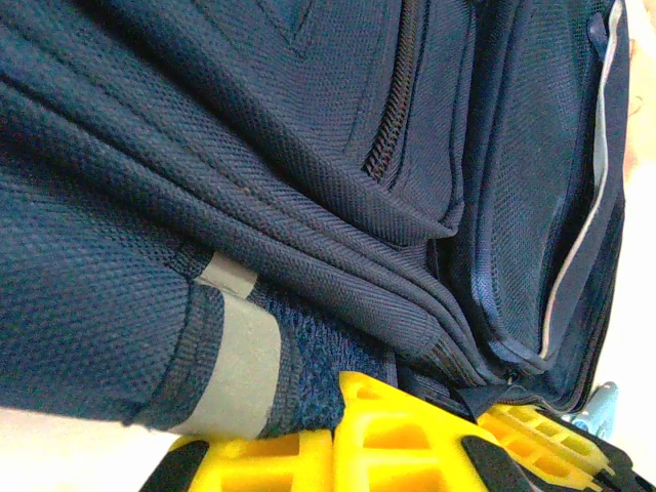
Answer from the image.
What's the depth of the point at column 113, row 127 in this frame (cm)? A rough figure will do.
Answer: 6
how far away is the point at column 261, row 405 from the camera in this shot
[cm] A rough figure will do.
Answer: 6
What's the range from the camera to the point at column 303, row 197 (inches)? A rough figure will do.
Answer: 3
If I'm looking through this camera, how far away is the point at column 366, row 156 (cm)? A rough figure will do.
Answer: 11
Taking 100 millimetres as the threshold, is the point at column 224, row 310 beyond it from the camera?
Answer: No.
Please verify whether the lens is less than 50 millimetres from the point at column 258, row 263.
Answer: No.
